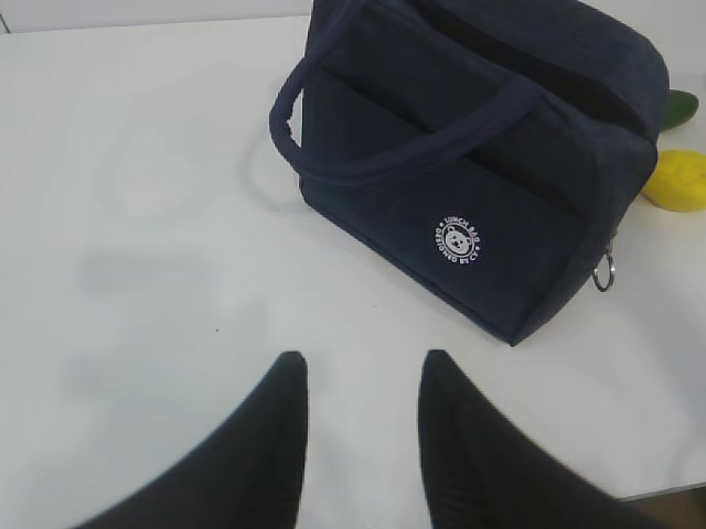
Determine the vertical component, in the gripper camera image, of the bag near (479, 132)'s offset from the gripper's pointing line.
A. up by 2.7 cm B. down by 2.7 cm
A
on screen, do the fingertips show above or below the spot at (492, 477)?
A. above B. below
A
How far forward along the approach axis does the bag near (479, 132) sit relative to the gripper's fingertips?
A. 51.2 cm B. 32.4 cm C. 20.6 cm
C
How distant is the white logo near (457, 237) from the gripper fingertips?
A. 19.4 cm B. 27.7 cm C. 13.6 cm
B
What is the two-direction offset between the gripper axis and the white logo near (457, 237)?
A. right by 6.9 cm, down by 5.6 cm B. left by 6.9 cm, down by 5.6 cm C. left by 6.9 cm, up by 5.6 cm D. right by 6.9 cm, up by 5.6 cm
A
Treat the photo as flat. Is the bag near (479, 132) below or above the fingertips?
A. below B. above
B
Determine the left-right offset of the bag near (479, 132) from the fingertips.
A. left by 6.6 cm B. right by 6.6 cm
B
